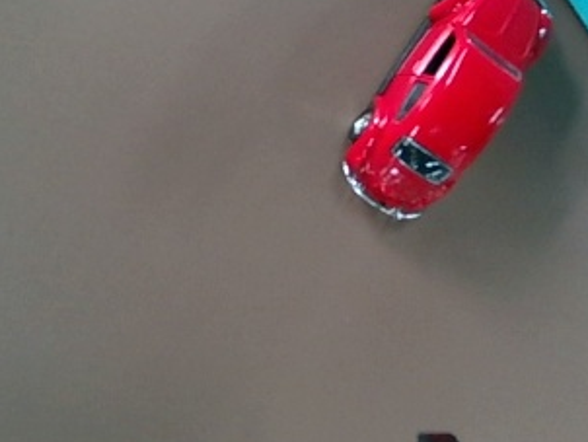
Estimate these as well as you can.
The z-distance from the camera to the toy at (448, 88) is 25.5 cm.
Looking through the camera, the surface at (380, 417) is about 29.5 cm away.
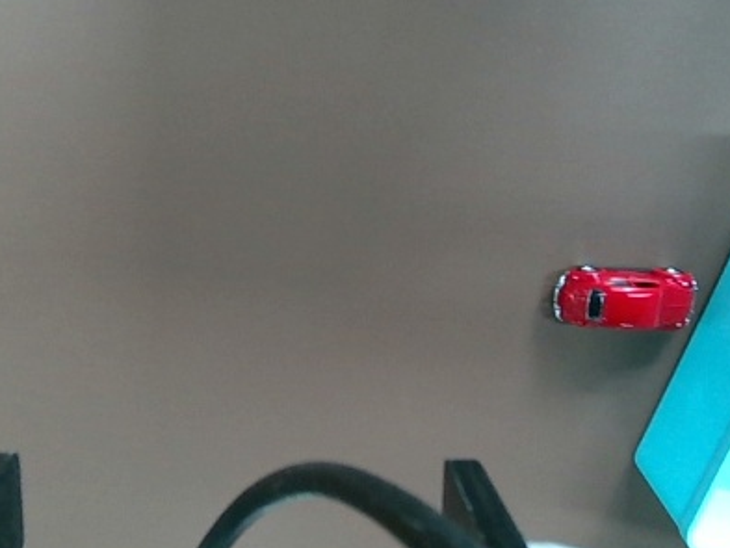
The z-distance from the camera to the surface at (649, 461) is 60.3 cm.
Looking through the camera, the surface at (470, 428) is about 60.2 cm away.
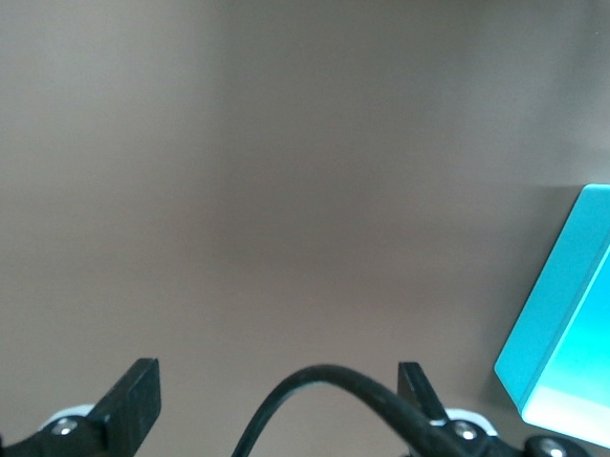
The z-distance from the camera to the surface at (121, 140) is 50.9 cm.
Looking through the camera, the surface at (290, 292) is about 55.5 cm away.
